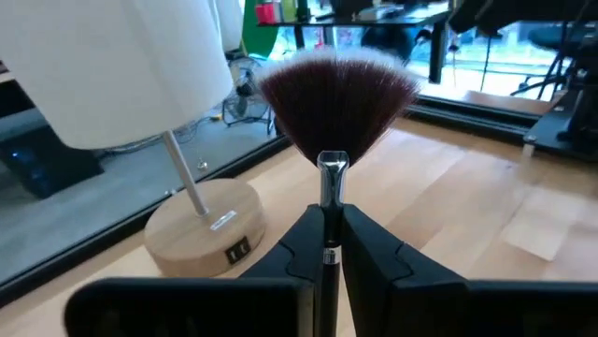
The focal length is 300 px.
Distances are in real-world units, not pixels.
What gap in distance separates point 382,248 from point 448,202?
32.7cm

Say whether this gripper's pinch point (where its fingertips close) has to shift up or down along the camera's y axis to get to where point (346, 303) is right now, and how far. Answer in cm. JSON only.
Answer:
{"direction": "down", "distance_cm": 10.1}

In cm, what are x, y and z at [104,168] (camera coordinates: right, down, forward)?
(-192.0, -2.5, 291.7)

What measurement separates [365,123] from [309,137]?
20mm

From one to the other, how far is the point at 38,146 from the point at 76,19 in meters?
2.973

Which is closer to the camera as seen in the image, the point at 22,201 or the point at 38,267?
the point at 38,267

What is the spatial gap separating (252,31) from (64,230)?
2.470 m

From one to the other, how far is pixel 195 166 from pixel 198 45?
2.485m

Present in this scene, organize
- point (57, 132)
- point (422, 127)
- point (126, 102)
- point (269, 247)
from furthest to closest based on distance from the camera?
1. point (422, 127)
2. point (269, 247)
3. point (57, 132)
4. point (126, 102)

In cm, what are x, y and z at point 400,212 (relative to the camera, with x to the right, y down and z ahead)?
(11.7, 4.9, 35.9)

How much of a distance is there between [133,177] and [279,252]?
3.003 meters

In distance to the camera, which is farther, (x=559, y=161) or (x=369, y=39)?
(x=369, y=39)

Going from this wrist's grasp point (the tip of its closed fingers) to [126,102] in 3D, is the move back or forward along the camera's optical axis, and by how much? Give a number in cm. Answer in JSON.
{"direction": "forward", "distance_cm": 10.2}

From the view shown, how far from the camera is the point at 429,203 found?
1.196 ft

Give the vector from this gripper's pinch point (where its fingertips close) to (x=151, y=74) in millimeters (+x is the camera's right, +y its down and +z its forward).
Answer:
(-114, -87, 100)

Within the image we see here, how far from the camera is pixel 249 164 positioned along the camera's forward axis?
1.622ft

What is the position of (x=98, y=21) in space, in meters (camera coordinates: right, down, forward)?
(-0.125, -0.092, 0.184)

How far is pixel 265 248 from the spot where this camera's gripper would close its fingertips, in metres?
0.253

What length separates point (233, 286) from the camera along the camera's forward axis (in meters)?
0.035

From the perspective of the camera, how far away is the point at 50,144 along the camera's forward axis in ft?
8.068

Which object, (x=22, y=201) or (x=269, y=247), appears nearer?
(x=269, y=247)

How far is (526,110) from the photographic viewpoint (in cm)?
48.5

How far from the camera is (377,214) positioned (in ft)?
1.194

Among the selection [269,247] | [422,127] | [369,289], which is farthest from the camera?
[422,127]

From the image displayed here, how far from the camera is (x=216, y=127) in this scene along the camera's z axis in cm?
326.6

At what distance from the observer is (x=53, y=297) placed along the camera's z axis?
1.118 feet

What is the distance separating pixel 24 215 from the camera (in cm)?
239.1
